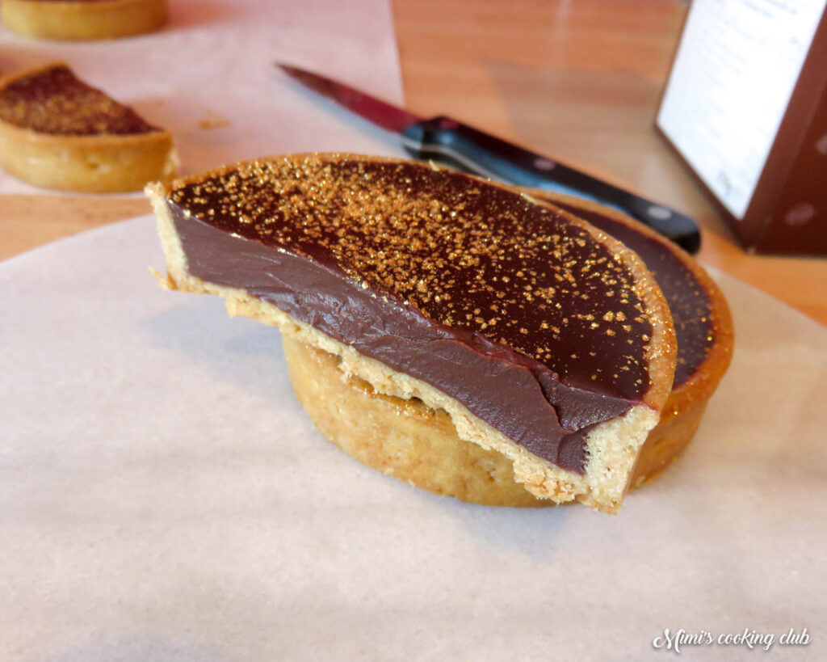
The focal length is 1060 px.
length the cut half of tart seen at (441, 304) please
Measure in cm. Answer in JSON. -> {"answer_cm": 9.0}
